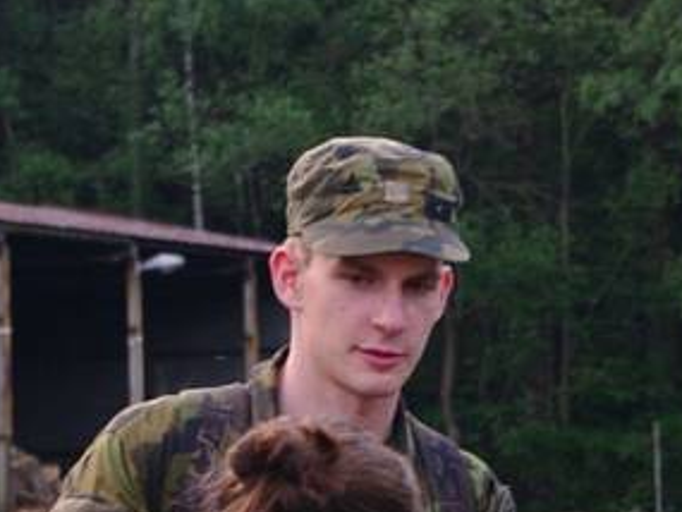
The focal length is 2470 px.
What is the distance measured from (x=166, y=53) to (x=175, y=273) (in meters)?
16.1

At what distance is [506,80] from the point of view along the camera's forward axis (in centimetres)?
4935

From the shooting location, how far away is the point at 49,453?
4297 centimetres

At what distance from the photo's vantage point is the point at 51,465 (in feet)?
131

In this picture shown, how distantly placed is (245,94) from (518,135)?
20.0ft

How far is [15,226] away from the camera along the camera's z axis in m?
33.8

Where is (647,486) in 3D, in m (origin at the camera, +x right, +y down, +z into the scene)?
(5.55, 4.18, 44.61)

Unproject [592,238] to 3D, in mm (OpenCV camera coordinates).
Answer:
(5192, -372, 51075)

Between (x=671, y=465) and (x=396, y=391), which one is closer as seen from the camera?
(x=396, y=391)

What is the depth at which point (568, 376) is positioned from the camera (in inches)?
1946

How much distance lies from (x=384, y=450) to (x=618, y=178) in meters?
48.8

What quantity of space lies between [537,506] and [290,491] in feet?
142

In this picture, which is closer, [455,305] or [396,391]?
[396,391]

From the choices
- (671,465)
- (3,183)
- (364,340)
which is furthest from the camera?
(3,183)

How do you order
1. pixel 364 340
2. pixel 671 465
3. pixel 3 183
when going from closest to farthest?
pixel 364 340
pixel 671 465
pixel 3 183

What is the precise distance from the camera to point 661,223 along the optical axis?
50490 millimetres

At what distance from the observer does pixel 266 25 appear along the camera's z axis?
5281 centimetres

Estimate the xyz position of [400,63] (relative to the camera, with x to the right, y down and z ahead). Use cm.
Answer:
(118, -378, 4885)

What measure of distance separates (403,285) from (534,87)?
46.6 meters

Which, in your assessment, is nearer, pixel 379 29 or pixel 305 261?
pixel 305 261

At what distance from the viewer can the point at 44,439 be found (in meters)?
43.2

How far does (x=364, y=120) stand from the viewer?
163 feet

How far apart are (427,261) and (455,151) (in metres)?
46.2
